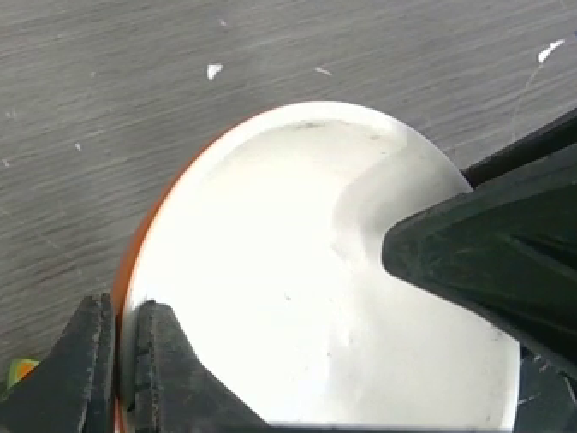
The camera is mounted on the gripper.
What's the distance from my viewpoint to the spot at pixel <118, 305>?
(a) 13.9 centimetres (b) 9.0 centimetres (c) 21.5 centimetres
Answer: a
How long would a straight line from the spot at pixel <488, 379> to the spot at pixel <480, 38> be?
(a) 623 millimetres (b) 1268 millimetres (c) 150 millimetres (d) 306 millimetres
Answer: d
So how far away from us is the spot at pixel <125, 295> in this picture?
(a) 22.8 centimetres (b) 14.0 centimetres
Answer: b
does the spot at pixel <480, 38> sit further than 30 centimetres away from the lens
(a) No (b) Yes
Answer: b
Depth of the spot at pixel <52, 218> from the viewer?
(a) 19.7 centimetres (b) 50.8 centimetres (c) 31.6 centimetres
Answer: c
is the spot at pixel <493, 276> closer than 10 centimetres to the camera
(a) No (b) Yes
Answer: a
